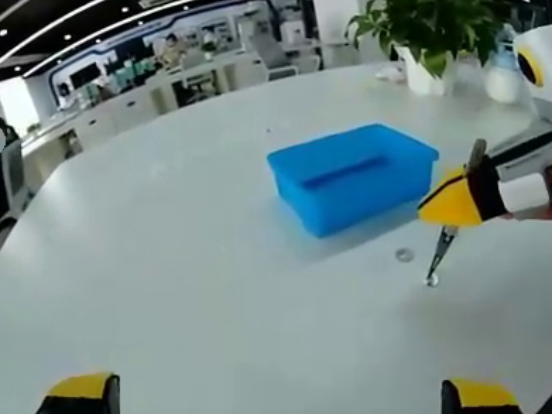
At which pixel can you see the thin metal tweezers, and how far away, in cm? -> column 441, row 247, 20.6 cm
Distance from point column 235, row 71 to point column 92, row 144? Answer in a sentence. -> My estimate is 151.8 cm.
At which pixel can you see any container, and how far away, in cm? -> column 350, row 173, 38.2 cm
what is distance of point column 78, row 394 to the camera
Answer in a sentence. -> Point column 78, row 394 sits about 6.8 cm away.
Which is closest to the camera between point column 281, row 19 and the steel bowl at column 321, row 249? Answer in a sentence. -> I can't see the steel bowl here.
